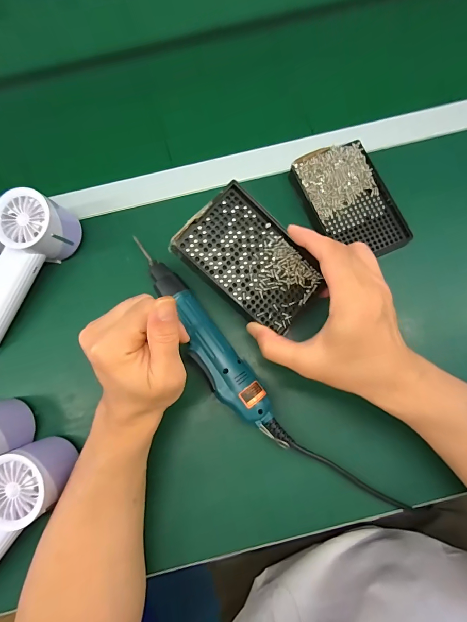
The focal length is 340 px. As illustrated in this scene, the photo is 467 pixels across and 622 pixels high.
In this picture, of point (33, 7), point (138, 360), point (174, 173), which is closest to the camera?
point (138, 360)

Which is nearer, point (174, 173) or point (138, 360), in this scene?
point (138, 360)

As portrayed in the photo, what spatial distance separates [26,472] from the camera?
0.298 meters

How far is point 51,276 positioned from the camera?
40.0 cm

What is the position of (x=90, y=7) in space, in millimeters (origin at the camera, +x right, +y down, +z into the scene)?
(-259, -551, 609)

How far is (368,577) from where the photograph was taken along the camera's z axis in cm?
31.6

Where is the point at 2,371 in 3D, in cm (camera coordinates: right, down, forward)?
(-31.6, 8.3, 45.9)

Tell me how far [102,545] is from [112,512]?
0.024 meters

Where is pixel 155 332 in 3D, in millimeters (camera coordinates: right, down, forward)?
(-53, 15, 231)

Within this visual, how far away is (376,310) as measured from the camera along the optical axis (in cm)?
26.0

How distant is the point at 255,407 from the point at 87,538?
17.4cm

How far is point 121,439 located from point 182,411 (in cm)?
9.2

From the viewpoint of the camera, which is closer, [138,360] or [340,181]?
[138,360]

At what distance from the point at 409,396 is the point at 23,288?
0.400 m

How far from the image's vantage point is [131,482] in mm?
288

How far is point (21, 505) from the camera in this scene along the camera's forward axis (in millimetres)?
292

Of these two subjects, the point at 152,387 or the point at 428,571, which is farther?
the point at 428,571

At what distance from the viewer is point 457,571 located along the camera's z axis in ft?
0.991

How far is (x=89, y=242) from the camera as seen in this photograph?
0.412 m

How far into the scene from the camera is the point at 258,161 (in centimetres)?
47.9

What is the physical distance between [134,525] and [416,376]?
0.275m

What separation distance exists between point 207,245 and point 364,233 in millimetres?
191

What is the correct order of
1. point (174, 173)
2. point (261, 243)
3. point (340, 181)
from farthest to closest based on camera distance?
1. point (174, 173)
2. point (340, 181)
3. point (261, 243)
